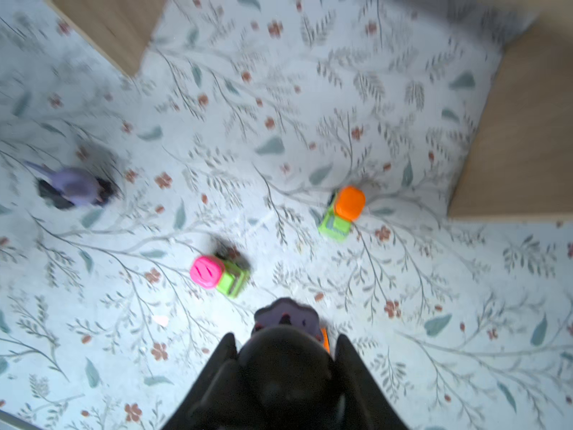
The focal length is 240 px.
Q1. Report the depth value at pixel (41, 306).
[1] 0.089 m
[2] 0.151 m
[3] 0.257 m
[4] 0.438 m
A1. 3

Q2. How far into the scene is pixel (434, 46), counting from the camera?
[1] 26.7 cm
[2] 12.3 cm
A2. 1

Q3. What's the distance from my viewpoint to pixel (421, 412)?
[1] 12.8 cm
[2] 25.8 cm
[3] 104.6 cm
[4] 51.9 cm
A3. 2

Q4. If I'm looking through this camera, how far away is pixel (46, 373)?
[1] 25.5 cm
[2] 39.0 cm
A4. 1

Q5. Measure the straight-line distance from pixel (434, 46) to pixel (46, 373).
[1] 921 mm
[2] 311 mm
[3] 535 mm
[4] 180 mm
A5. 3

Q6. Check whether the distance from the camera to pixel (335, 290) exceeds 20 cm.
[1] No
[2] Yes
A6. 2

